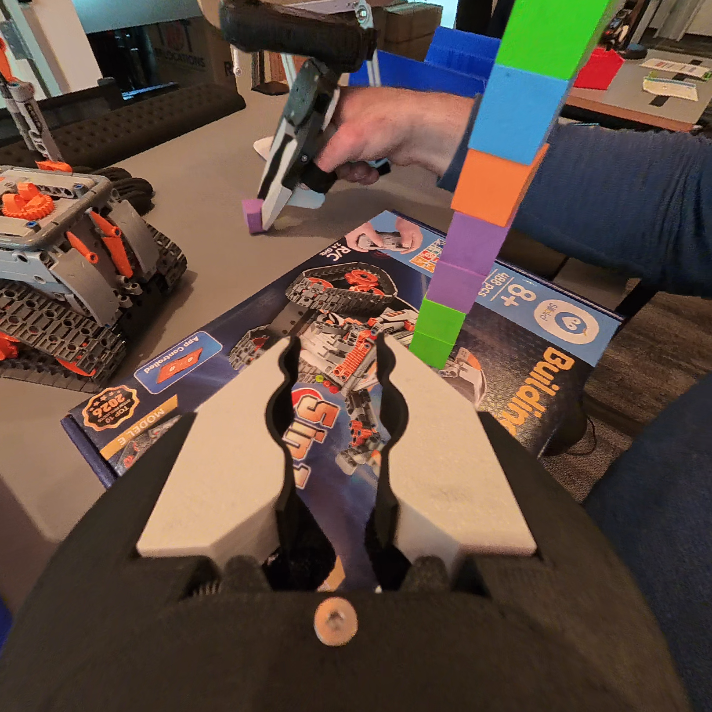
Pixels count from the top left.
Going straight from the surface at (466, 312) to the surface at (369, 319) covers 8.1 cm.
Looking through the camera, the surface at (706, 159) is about 30.8 cm away.
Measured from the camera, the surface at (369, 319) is 25.9 cm away.
